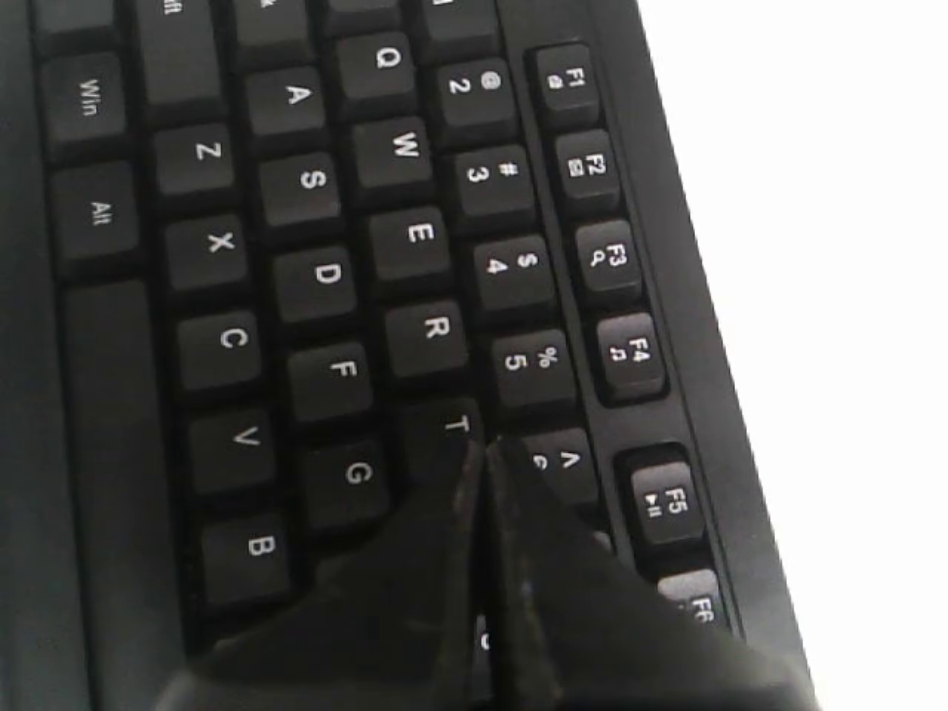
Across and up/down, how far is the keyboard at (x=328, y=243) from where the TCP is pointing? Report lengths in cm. 2.9 cm to the left, 3.9 cm up.
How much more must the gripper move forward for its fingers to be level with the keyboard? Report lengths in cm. 3.8 cm.
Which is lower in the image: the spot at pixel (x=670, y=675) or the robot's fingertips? The spot at pixel (x=670, y=675).
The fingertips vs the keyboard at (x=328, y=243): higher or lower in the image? Lower.
